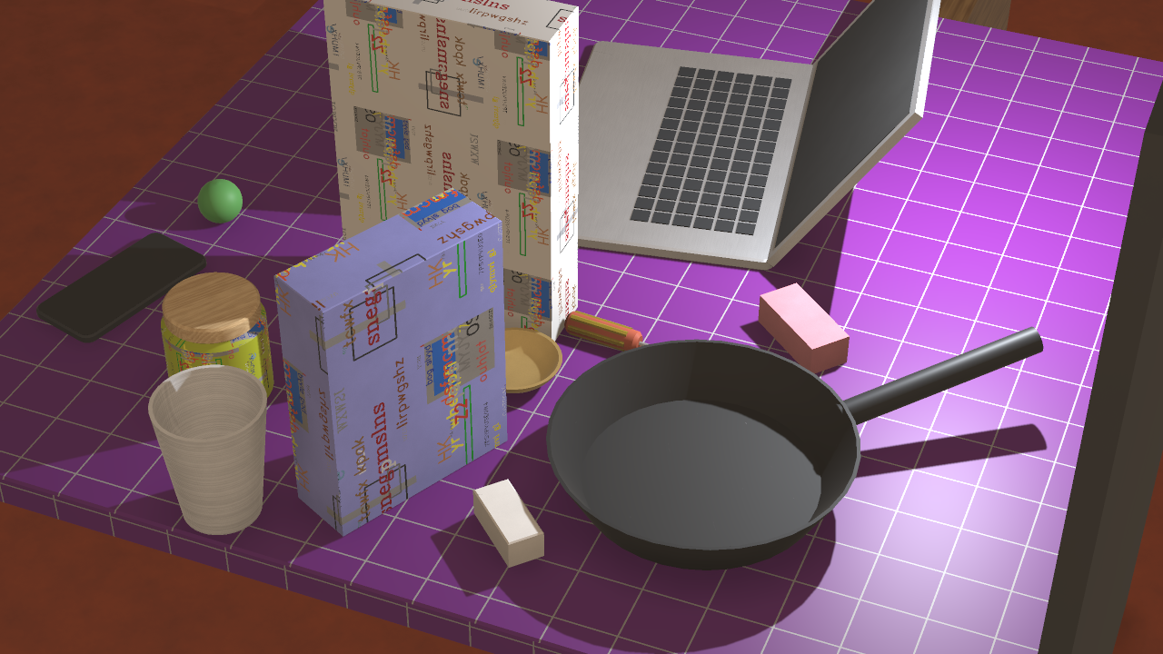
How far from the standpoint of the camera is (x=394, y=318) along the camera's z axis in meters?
1.510

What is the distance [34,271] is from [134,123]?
400mm

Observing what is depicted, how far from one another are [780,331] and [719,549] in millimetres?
299

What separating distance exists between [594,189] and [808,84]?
0.275m

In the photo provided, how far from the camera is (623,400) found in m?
1.692

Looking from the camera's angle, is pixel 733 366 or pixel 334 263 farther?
pixel 733 366

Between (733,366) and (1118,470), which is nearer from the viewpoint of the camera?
(1118,470)

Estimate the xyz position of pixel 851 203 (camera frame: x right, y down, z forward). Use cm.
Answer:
(24.7, -11.3, 193.0)

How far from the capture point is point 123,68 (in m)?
3.534

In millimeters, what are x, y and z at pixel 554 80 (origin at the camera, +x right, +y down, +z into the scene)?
(-20, -188, 1613)

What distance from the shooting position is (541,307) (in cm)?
174.5

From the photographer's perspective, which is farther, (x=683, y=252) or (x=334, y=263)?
(x=683, y=252)

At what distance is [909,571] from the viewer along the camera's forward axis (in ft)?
5.133

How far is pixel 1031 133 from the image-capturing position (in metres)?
2.020

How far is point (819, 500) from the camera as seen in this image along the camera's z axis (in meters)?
1.617

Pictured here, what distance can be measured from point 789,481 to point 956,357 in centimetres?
16.7

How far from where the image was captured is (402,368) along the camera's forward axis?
1542 millimetres
